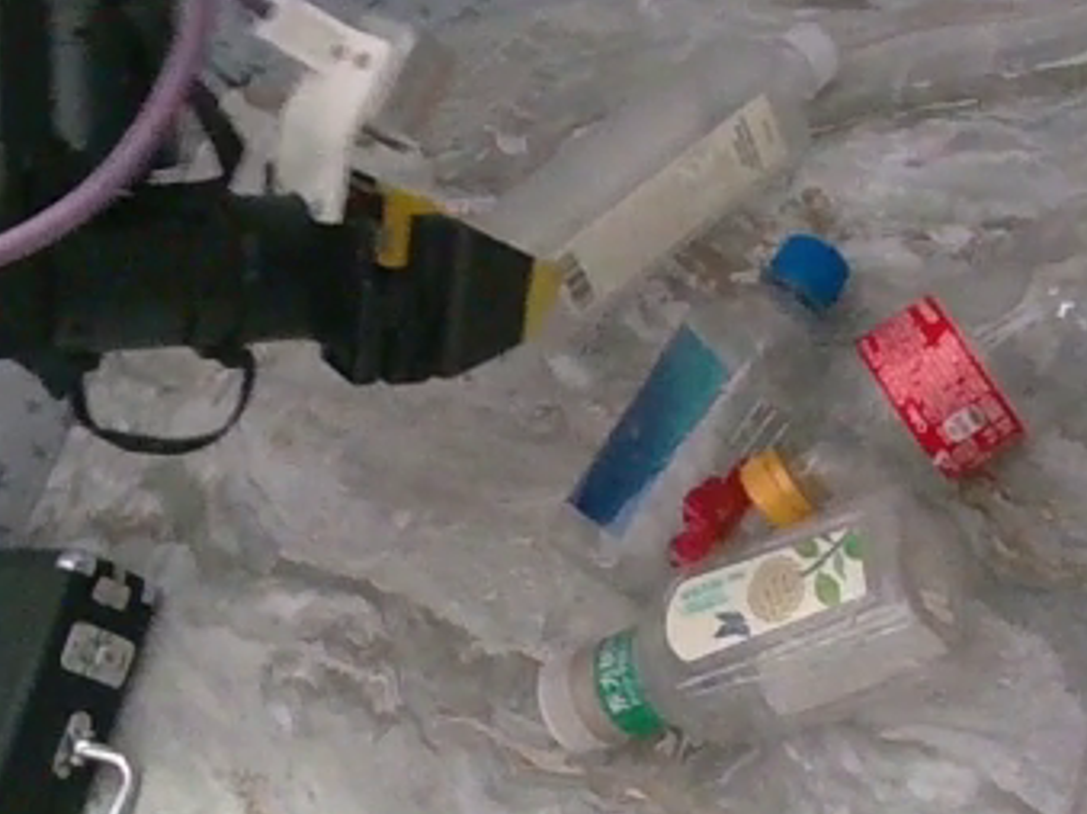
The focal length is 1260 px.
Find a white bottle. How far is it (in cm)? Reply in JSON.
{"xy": [764, 642], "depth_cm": 41.6}
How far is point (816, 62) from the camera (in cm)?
58.9
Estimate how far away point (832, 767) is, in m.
0.448
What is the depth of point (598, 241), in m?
0.520
